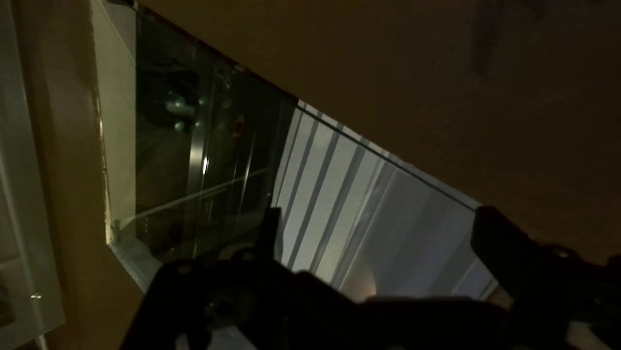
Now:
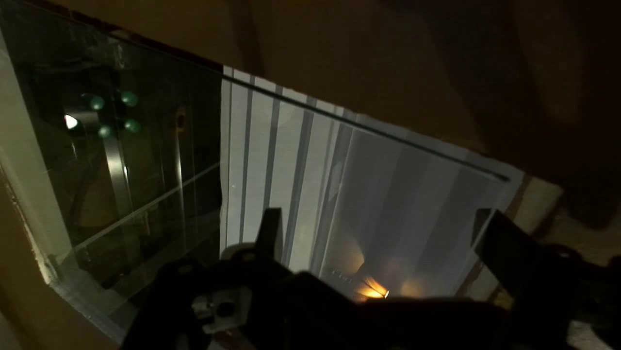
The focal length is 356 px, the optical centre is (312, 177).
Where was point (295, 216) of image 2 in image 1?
[330, 230]
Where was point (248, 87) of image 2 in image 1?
[315, 118]
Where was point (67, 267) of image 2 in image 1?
[126, 233]
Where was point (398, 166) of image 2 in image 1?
[426, 205]
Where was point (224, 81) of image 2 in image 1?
[297, 110]
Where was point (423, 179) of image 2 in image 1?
[446, 221]
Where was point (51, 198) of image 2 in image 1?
[131, 173]
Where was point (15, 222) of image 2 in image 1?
[98, 187]
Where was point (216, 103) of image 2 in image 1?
[286, 124]
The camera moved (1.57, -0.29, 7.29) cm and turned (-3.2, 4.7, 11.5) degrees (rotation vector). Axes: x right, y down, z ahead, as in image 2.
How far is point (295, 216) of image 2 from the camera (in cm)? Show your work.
Match in image 1: (330, 230)
Lens distortion: small
Corrected for the turn = (330, 230) rotated by (3.2, -4.7, -11.5) degrees = (309, 208)
Disparity in x = 309 - 295 = 14 px
Pixels from centre = 309 - 312 = -3 px
Depth = (focal length × move right - pixels from centre × move ahead) / disparity = (356 × 1.57 - (-3) × 7.29) / 14 = (558.92 - (-21.87)) / 14 = 580.79 / 14 = 41.5 cm
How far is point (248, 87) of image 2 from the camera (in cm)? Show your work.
Match in image 1: (315, 118)
Lens distortion: small
Corrected for the turn = (315, 118) rotated by (3.2, -4.7, -11.5) degrees = (272, 101)
Disparity in x = 272 - 248 = 24 px
Pixels from centre = 272 - 312 = -40 px
Depth = (focal length × move right - pixels from centre × move ahead) / disparity = (356 × 1.57 - (-40) × 7.29) / 24 = (558.92 - (-291.6)) / 24 = 850.52 / 24 = 35.4 cm
